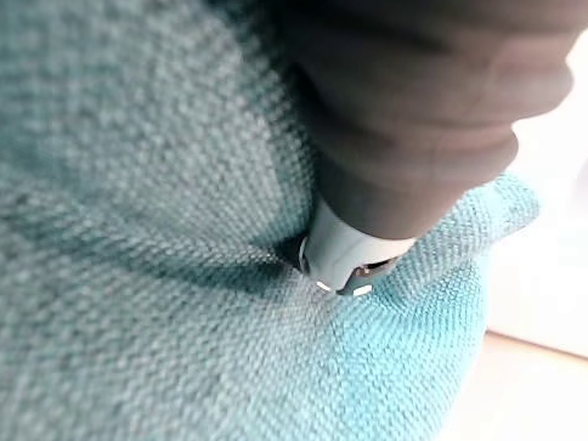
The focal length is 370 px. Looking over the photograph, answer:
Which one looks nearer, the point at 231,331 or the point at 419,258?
the point at 231,331

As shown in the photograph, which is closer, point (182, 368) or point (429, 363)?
point (182, 368)

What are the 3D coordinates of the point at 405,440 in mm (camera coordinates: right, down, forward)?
(28, 56, 96)

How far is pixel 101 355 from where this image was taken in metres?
0.059

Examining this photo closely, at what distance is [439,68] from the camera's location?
5.6 centimetres

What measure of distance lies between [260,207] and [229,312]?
24 millimetres

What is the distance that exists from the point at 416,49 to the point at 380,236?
0.111ft

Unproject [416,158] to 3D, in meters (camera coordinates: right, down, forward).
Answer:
(0.020, -0.010, 0.059)

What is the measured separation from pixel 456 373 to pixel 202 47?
0.370 ft

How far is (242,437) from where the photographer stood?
2.92 inches

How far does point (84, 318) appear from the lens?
5.9 cm

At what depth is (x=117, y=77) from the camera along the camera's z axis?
4.9 centimetres

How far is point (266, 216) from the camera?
7.3cm

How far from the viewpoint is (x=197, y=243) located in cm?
7.2

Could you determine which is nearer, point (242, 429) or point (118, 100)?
point (118, 100)

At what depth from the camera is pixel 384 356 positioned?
0.341ft

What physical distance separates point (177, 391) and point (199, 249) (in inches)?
1.00

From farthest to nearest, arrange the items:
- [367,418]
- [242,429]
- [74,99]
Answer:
[367,418]
[242,429]
[74,99]

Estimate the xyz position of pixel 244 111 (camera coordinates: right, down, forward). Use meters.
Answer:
(-0.008, -0.018, 0.060)

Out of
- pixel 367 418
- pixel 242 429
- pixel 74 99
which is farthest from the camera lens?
pixel 367 418

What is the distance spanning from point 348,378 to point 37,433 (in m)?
0.068

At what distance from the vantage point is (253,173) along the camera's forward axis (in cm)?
6.6
